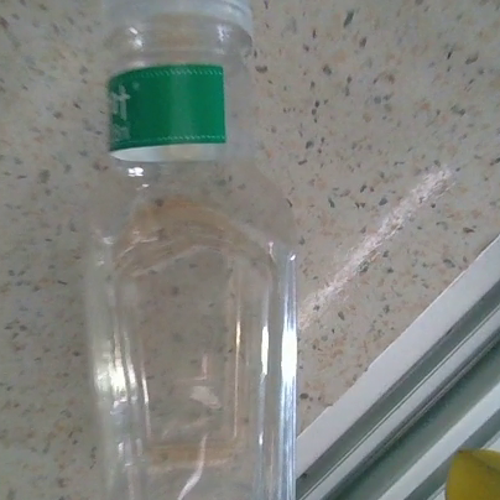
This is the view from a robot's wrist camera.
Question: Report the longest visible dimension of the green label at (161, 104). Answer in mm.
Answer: 29 millimetres.

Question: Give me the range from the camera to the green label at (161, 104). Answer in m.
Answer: 0.12 metres.

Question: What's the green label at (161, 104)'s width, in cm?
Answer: 2 centimetres.

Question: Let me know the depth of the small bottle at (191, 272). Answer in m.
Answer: 0.12 metres.

